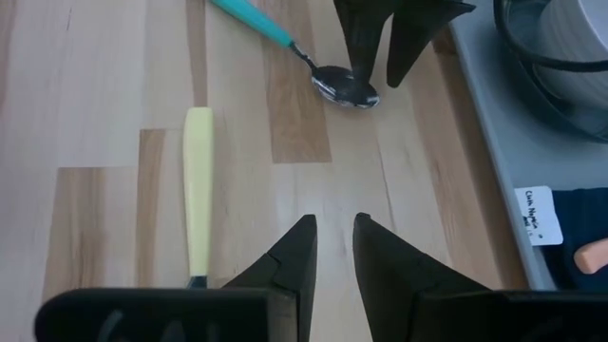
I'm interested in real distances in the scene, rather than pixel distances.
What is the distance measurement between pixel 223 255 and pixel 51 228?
3.79 inches

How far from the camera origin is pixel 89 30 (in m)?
0.216

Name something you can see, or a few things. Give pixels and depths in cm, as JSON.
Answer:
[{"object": "knife handle", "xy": [198, 185], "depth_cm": 19.5}, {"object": "paper label", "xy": [537, 214], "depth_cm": 26.1}]

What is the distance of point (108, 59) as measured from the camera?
0.213 metres

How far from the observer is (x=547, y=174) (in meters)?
0.298

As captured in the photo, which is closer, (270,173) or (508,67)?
(270,173)

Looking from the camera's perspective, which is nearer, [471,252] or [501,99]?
[471,252]

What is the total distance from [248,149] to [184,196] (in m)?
0.054

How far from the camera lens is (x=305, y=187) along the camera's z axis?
0.225 meters

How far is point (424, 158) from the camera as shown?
265 millimetres

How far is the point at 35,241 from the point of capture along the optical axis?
168 millimetres

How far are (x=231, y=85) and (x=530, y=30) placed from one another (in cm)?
34.1

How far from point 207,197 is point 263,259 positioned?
137mm

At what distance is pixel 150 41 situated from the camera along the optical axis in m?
0.226

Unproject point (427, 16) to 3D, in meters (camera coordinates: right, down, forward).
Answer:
(0.089, -0.115, 0.225)

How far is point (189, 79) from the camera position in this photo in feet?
0.740

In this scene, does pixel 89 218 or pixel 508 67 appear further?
pixel 508 67

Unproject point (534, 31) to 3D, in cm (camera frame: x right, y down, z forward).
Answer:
(25.9, -16.0, 34.6)
